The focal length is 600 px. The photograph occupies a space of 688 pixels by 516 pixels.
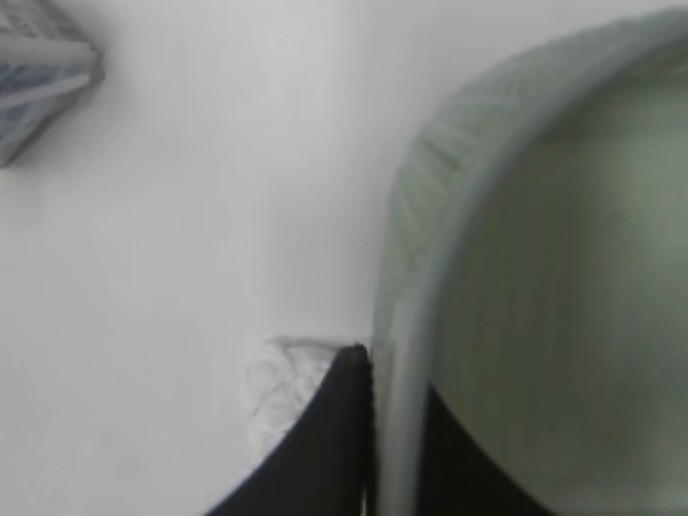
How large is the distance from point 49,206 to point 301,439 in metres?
0.193

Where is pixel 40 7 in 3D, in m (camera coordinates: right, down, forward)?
(-0.103, -0.085, 0.207)

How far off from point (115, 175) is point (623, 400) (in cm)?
19.6

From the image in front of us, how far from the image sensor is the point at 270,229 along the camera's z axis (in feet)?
0.782

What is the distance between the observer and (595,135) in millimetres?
168

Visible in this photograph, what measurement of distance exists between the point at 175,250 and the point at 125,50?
0.252 ft

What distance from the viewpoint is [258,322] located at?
0.249 metres

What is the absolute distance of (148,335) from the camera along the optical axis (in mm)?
253

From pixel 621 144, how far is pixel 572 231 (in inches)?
1.11

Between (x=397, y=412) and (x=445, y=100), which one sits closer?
(x=397, y=412)

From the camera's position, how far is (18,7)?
194mm

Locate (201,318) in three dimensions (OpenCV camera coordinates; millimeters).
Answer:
(-59, 25, 250)

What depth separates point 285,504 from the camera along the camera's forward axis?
7.0 centimetres

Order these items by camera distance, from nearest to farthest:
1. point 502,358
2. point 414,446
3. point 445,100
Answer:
point 414,446
point 502,358
point 445,100

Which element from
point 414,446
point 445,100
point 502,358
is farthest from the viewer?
point 445,100

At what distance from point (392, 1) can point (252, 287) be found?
122mm

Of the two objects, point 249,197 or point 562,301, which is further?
point 249,197

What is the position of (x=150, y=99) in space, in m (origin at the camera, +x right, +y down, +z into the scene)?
(-0.072, -0.059, 0.227)

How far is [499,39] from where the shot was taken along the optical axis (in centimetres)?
21.5

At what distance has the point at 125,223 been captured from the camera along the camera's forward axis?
0.788 feet

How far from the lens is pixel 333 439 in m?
0.085

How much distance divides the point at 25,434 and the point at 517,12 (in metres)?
0.258

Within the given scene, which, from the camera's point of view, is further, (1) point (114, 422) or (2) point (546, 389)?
(1) point (114, 422)
